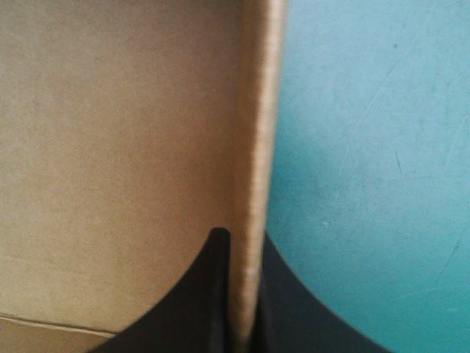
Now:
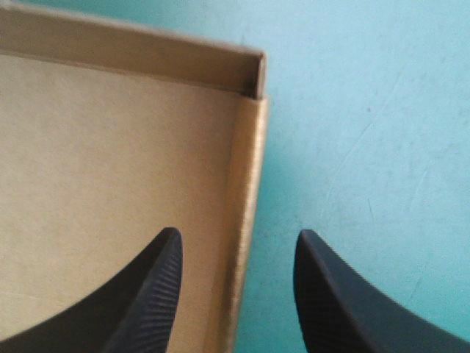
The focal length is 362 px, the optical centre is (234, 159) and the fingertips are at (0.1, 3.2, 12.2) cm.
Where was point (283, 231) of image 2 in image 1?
[295, 193]
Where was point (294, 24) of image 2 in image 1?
out of view
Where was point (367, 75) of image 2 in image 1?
[392, 5]
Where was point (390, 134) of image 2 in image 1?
[421, 75]
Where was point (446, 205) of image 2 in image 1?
out of view
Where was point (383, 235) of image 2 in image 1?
[414, 193]
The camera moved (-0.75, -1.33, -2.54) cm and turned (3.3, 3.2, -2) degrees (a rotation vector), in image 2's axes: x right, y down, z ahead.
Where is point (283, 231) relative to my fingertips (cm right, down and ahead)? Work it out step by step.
In image 1: (295, 193)
Lens distortion: small
Without the rotation = (295, 193) rotated by (-3.3, -3.2, 2) degrees = (273, 216)
Shift in y = 216 - 231 = -15 px
Pixels from centre = 216 - 159 = 57 px
Depth = (focal length * move down - pixels from centre * move ahead) / shift = (362 * (-1.33) - 57 * (-2.54)) / (-15) = (-481.46 - (-144.78)) / (-15) = -336.68 / (-15) = 22.4 cm
Right of the camera = (x - centre x) * depth / focal length = (283 - 234) * 22.4 / 362 = 3.0 cm
Down from the camera = (y - centre y) * depth / focal length = (231 - 159) * 22.4 / 362 = 4.5 cm
From the fingertips = (right, down, depth) - fingertips = (3.0, 4.5, 22.4) - (0.1, 3.2, 12.2) = (2.9, 1.3, 10.2) cm
Between the fingers? no
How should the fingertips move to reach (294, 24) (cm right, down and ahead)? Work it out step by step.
In image 1: out of view, so can't triangulate
Depth by eye ~ 19.7 cm
Right of the camera = (x - centre x) * depth / focal length = (294 - 234) * 19.7 / 362 = 3.3 cm
Down from the camera = (y - centre y) * depth / focal length = (24 - 159) * 19.7 / 362 = -7.3 cm
From the fingertips = (right, down, depth) - fingertips = (3.3, -7.3, 19.7) - (0.1, 3.2, 12.2) = (3.2, -10.5, 7.5) cm
Between the fingers? no
